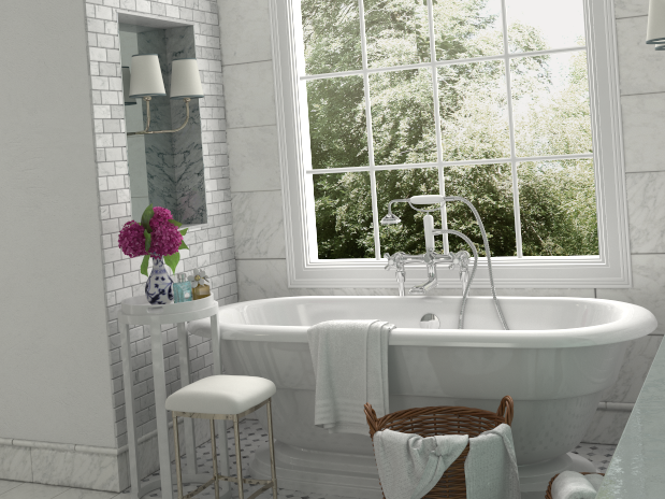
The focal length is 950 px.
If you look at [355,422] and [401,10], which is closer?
[355,422]

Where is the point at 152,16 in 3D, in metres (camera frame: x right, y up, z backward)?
(-0.92, 1.18, -4.73)

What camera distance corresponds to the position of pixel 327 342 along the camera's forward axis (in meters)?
4.03

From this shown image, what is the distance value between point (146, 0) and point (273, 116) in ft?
3.23

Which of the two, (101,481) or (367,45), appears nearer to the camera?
(101,481)

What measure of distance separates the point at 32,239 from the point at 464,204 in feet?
20.8

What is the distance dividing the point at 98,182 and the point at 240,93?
1288 mm

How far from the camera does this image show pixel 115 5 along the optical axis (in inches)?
175

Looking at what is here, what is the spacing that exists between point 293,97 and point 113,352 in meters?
1.73

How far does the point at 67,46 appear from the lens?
4316mm

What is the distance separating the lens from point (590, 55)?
4561 millimetres

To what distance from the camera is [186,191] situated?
5237mm

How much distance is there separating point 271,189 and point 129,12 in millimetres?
1310

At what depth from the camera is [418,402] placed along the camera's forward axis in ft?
13.4

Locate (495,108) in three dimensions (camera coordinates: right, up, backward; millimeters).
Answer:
(1697, 1472, -9896)

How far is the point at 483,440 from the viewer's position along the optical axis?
339 centimetres

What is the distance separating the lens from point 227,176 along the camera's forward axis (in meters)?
5.41

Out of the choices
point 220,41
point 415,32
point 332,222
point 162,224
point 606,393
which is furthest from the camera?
point 332,222

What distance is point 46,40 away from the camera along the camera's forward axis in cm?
436

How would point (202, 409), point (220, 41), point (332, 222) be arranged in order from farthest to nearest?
point (332, 222)
point (220, 41)
point (202, 409)

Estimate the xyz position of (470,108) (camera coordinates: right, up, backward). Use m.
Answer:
(1.45, 1.49, -10.01)

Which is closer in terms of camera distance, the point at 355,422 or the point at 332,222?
the point at 355,422

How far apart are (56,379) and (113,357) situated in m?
0.35
